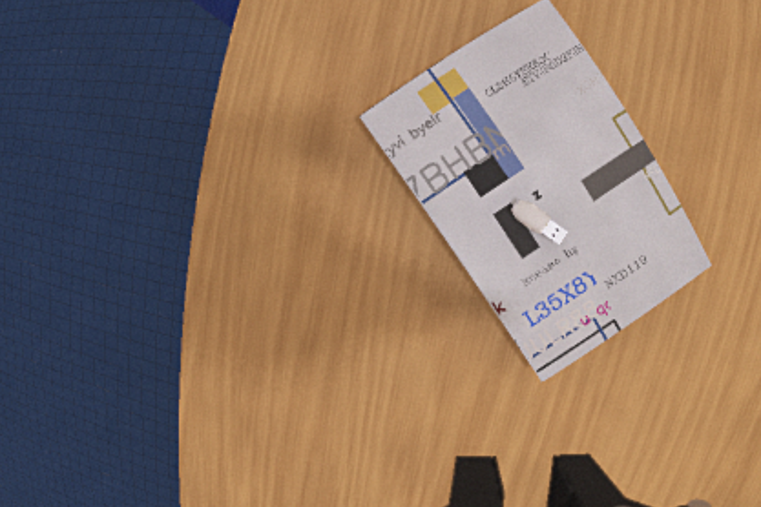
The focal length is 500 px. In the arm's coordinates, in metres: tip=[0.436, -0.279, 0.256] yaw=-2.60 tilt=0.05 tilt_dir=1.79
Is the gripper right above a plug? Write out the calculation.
Plug: pixel (537, 221)
Going straight down, the gripper lands at: (474, 303)
Offset right in the picture ≈ 0.028 m
Offset up in the picture ≈ 0.053 m
Picture right, in the arm's axes = (cos(yaw), sin(yaw)) = (cos(-2.60), sin(-2.60)) = (-0.857, -0.516)
Picture up, in the arm's axes = (-sin(yaw), cos(yaw)) = (0.516, -0.857)
Move = offset right * picture right + offset up * picture up = 0.028 * (-0.857, -0.516) + 0.053 * (0.516, -0.857) = (0.003, -0.060) m
Target = tip + move = (0.436, -0.279) + (0.003, -0.060) = (0.439, -0.339) m
Length of the move = sqrt(0.003^2 + (-0.060)^2) = 0.060 m
Lined up (within 0.02 m)? 0.060 >= 0.02, so no
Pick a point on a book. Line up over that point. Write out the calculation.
Book: pixel (553, 159)
Going straight down, the gripper lands at: (474, 303)
Offset right in the picture ≈ 0.038 m
Offset up in the picture ≈ 0.087 m
Picture right, in the arm's axes = (cos(yaw), sin(yaw)) = (cos(-2.60), sin(-2.60)) = (-0.857, -0.516)
Picture up, in the arm's axes = (-sin(yaw), cos(yaw)) = (0.516, -0.857)
Move = offset right * picture right + offset up * picture up = 0.038 * (-0.857, -0.516) + 0.087 * (0.516, -0.857) = (0.012, -0.094) m
Target = tip + move = (0.436, -0.279) + (0.012, -0.094) = (0.448, -0.373) m
Length of the move = sqrt(0.012^2 + (-0.094)^2) = 0.095 m
Lined up before moving (within 0.02 m)? 0.095 >= 0.02, so no
